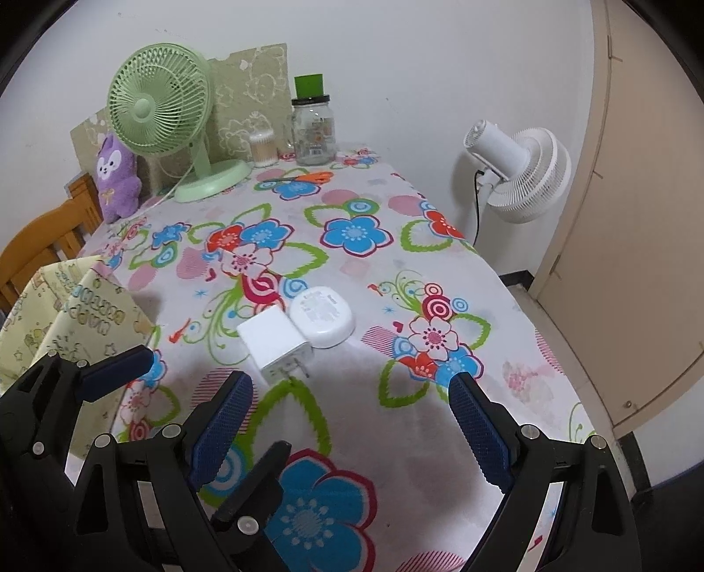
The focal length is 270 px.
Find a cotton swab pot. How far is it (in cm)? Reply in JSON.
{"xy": [264, 147], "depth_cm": 48.1}
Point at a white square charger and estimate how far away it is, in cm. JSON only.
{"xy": [274, 340], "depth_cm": 18.1}
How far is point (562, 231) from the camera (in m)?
0.872
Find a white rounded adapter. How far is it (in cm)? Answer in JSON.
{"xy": [323, 314], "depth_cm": 20.1}
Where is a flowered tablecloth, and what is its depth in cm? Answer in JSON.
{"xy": [352, 281], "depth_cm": 25.2}
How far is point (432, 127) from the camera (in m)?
0.590
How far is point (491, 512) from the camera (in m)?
0.111
